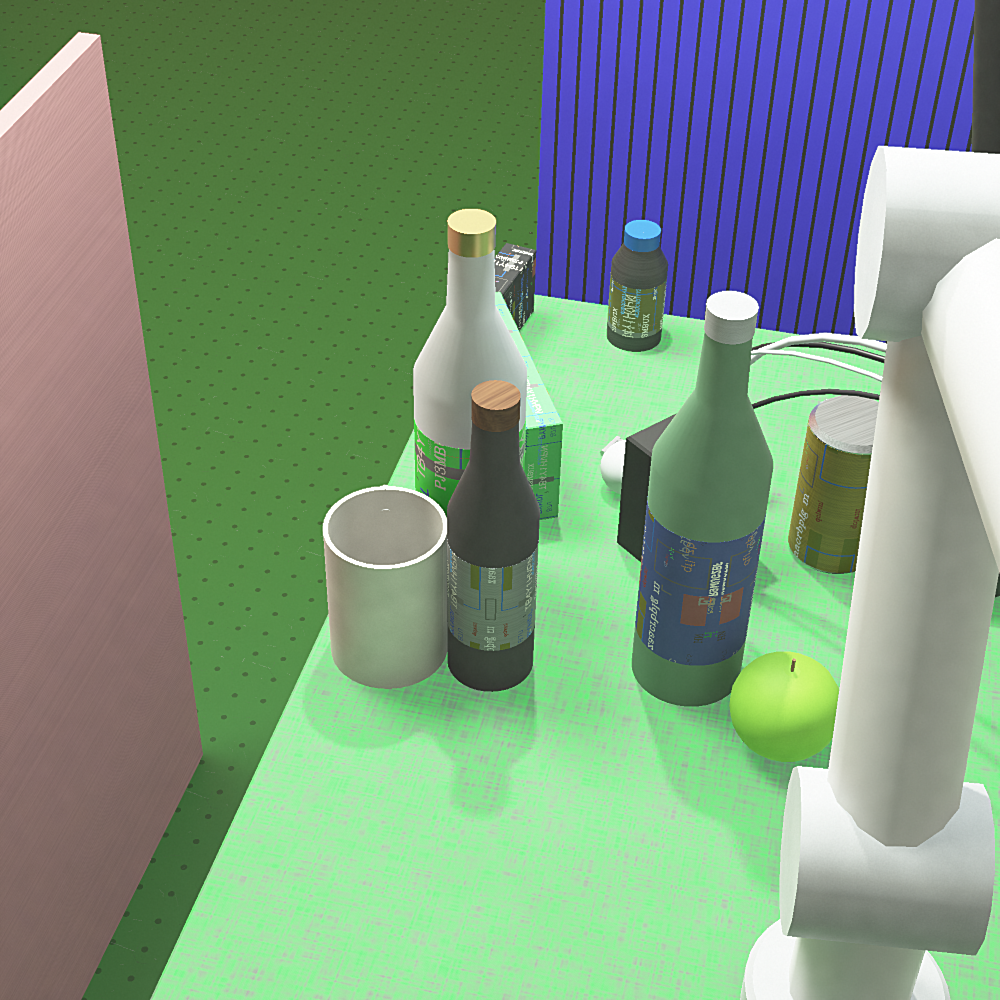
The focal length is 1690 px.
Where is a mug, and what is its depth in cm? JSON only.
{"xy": [388, 601], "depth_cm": 110.4}
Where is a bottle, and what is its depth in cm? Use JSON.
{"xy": [637, 289], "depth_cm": 142.3}
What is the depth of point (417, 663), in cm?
115.0
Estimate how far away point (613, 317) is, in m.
1.454
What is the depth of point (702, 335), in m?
1.486
